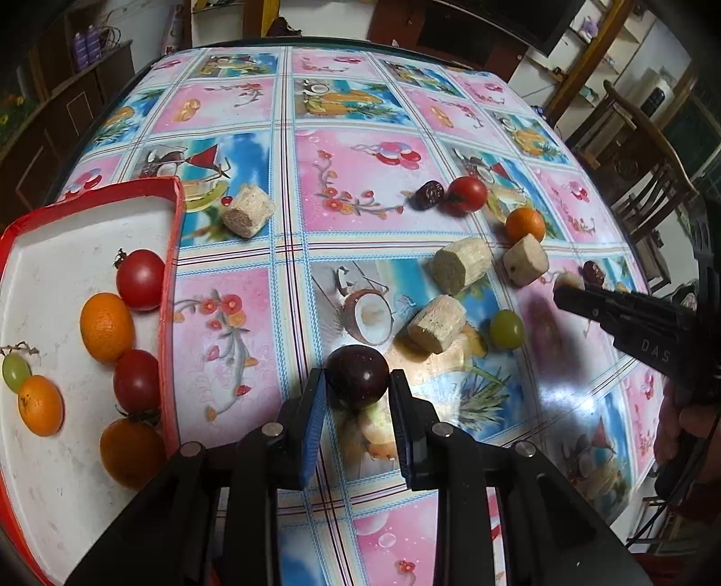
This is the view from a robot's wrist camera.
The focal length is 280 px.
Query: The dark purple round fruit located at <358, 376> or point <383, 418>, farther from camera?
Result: point <383, 418>
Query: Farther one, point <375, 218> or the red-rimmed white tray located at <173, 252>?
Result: point <375, 218>
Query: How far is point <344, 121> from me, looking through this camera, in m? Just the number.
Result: 0.223
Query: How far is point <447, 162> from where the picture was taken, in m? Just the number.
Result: 0.228
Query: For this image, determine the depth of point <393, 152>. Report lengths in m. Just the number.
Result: 0.216
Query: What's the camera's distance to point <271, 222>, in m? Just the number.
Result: 0.163
